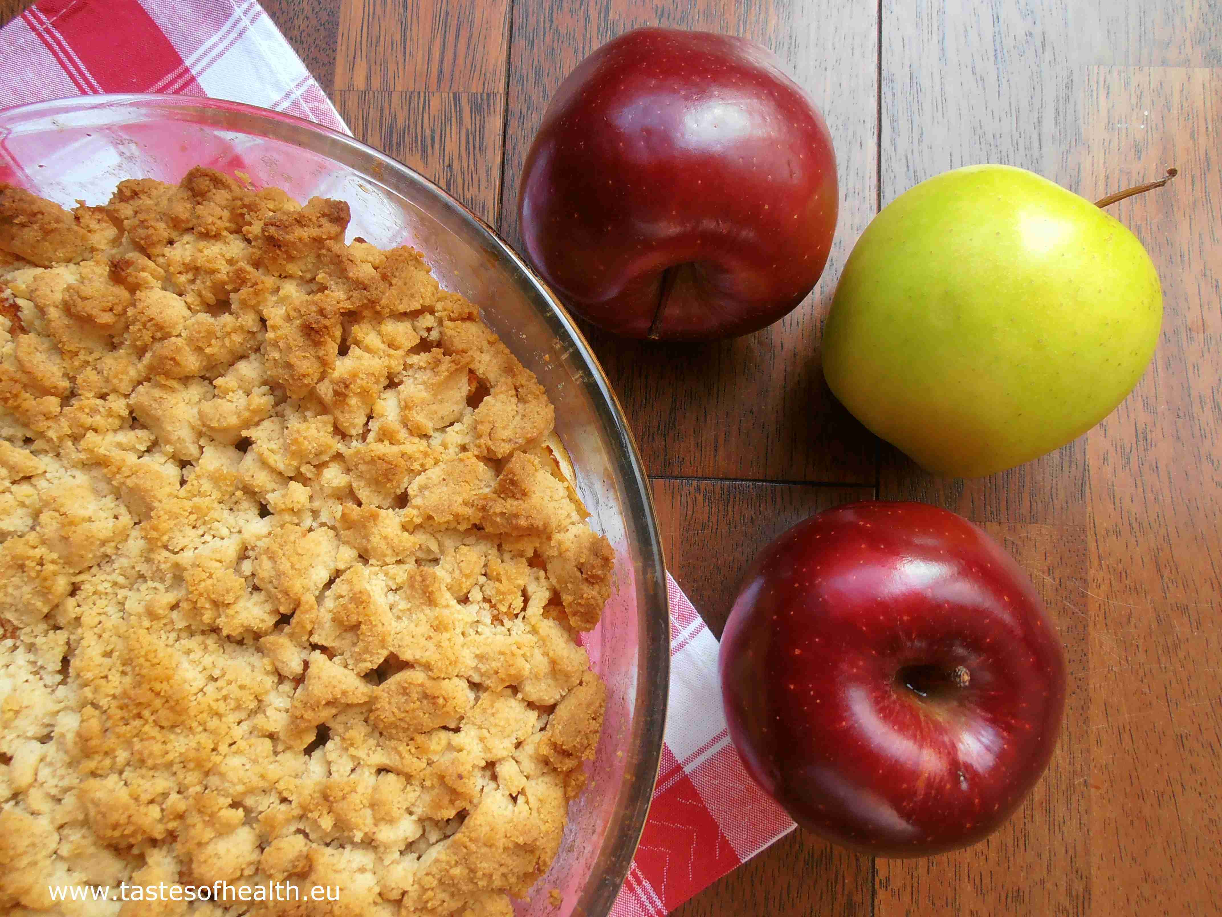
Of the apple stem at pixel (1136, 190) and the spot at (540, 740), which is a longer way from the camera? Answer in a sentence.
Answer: The apple stem at pixel (1136, 190) is more distant.
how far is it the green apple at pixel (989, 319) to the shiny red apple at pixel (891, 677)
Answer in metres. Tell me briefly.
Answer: Roughly 0.078 m.
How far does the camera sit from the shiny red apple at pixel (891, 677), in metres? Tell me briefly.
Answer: Maybe 0.234 m.
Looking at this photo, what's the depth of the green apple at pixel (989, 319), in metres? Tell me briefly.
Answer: Depth: 0.241 m.
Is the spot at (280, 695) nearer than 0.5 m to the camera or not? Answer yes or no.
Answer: yes
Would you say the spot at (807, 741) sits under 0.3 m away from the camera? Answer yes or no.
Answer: yes
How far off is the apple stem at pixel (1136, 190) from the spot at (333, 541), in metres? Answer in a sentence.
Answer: They're about 0.194 m apart.
